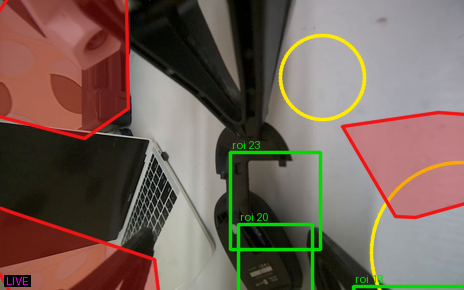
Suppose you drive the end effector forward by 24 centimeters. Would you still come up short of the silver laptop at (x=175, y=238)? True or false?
False.

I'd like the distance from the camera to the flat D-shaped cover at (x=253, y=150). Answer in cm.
10.6 centimeters.

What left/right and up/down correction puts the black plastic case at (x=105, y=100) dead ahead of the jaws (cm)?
Left 26.4 centimeters and up 1.0 centimeters.

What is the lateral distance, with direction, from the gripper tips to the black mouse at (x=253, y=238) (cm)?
Right 1.8 centimeters.

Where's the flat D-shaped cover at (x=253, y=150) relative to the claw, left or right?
Right.

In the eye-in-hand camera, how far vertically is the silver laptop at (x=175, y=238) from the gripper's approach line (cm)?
Down 14.9 centimeters.

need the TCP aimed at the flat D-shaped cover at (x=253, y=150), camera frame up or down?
Up.

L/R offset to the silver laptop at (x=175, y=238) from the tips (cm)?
Left 8.7 centimeters.

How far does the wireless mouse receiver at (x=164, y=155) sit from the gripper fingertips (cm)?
20.7 centimeters.

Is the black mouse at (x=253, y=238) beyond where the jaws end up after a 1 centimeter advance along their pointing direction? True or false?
True.

